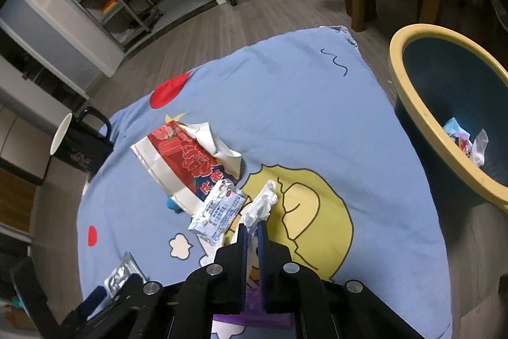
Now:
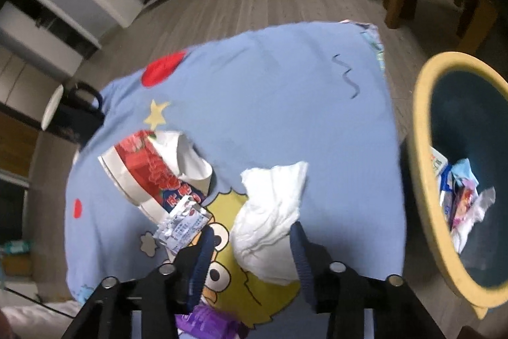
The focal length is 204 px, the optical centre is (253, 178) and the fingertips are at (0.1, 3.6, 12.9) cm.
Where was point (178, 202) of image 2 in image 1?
[212, 188]
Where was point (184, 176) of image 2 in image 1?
[219, 154]
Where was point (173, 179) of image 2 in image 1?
[205, 165]
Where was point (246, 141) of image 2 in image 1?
[267, 124]
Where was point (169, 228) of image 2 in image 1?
[206, 215]
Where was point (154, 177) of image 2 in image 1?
[187, 163]
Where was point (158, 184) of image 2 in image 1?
[191, 171]
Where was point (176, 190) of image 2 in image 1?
[209, 176]
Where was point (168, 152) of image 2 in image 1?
[202, 133]
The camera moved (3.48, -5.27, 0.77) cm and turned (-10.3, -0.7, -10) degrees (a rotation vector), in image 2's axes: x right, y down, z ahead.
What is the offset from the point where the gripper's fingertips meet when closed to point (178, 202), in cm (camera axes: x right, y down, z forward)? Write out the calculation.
Same point in image 1: (212, 188)
Lens distortion: small
Without the rotation = (212, 188) rotated by (10.3, 0.7, 10) degrees = (216, 144)
Shift in y = 144 − 202 = -58 px
Pixels from centre = 144 − 178 = -34 px
Depth = (focal length × move down − pixels from centre × move ahead) / shift = (204 × (-5.27) − (-34) × 0.77) / (-58) = (-1075.08 − (-26.18)) / (-58) = -1048.9 / (-58) = 18.1 cm
Right of the camera ≈ -7.0 cm
Down from the camera ≈ 2.2 cm
Offset = (right, down, depth) − fingertips = (-7.0, 2.2, 18.1) − (0.1, 3.6, 12.9) = (-7.1, -1.4, 5.2) cm
Between the fingers? no
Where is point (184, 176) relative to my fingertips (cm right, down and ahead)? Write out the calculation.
Same point in image 1: (219, 154)
Lens distortion: small
Without the rotation = (219, 154) rotated by (10.3, 0.7, 10) degrees = (228, 110)
Shift in y = 110 − 176 = -66 px
Pixels from centre = 110 − 178 = -68 px
Depth = (focal length × move down − pixels from centre × move ahead) / shift = (204 × (-5.27) − (-68) × 0.77) / (-66) = (-1075.08 − (-52.36)) / (-66) = -1022.72 / (-66) = 15.5 cm
Right of the camera ≈ -5.5 cm
Down from the camera ≈ -0.1 cm
Offset = (right, down, depth) − fingertips = (-5.5, -0.1, 15.5) − (0.1, 3.6, 12.9) = (-5.6, -3.7, 2.6) cm
Between the fingers? no
